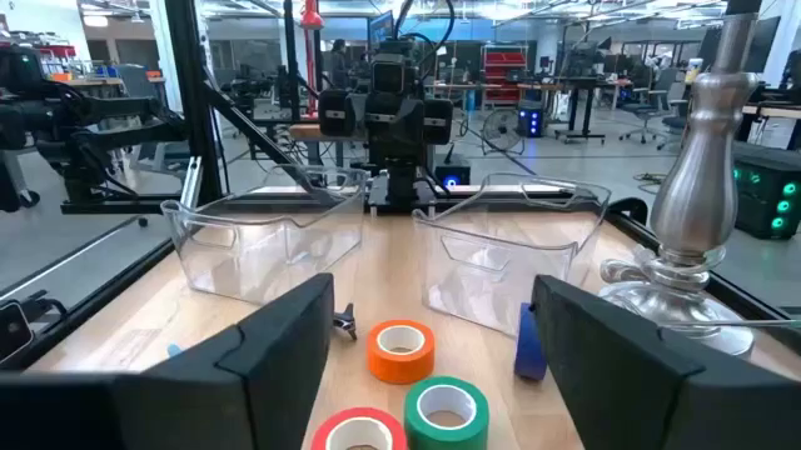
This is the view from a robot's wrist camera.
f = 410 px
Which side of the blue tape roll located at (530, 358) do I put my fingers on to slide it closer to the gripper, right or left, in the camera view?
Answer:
Right.
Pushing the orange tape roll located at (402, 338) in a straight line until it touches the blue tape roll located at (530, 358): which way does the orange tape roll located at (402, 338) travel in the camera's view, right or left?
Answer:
Right.
